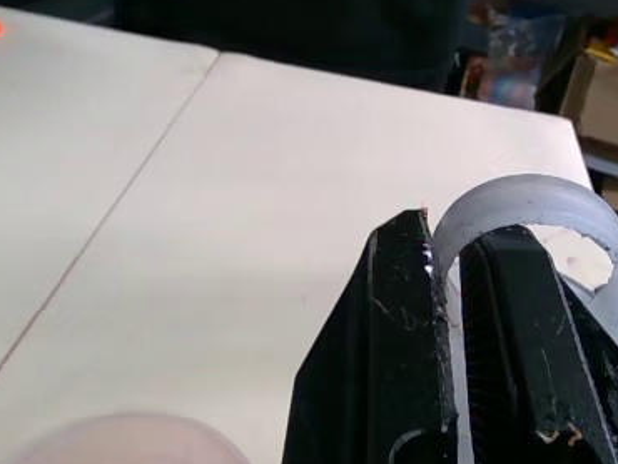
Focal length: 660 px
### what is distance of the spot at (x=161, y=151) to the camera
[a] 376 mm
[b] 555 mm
b

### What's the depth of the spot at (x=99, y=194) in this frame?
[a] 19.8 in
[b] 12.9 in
a

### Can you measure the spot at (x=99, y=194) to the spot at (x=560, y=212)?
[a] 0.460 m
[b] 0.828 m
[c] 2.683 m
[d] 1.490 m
a

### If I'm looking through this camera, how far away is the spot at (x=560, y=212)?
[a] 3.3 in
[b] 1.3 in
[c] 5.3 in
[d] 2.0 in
a

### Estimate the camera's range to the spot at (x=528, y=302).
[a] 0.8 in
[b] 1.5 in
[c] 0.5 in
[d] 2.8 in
d

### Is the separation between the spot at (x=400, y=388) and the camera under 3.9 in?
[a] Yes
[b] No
a

